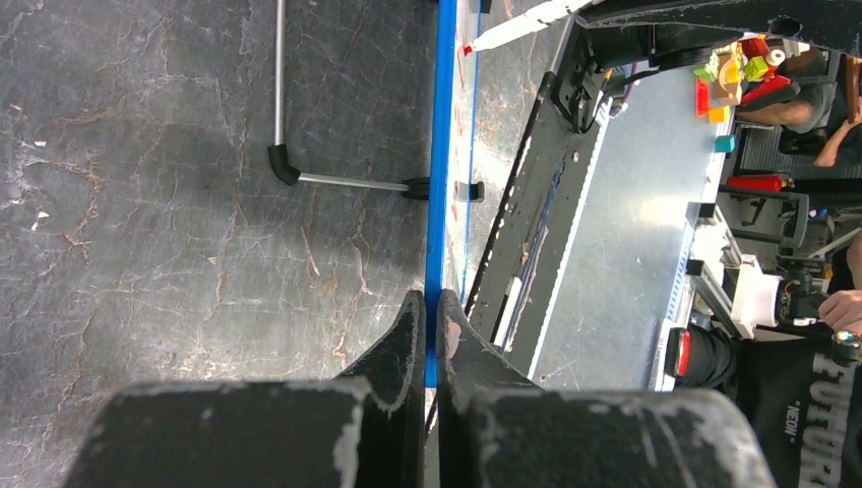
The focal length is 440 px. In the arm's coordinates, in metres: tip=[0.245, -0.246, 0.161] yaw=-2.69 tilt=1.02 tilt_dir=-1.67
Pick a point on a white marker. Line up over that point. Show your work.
White marker: pixel (546, 19)
Going straight down, the gripper lands at: (266, 264)
Offset right in the image: about 0.073 m
Offset up in the image: about 0.116 m
Image right, in the arm's axes = (cos(yaw), sin(yaw)) = (cos(-2.69), sin(-2.69)) = (-0.900, -0.436)
Image up, in the arm's axes = (-sin(yaw), cos(yaw)) = (0.436, -0.900)
Move = offset right * image right + offset up * image up = 0.073 * (-0.900, -0.436) + 0.116 * (0.436, -0.900) = (-0.015, -0.136) m
Goal = tip + move = (0.245, -0.246) + (-0.015, -0.136) = (0.230, -0.382) m
Length of the move = sqrt((-0.015)^2 + (-0.136)^2) = 0.137 m
Lined up already (within 0.02 m)? 0.137 >= 0.02, so no
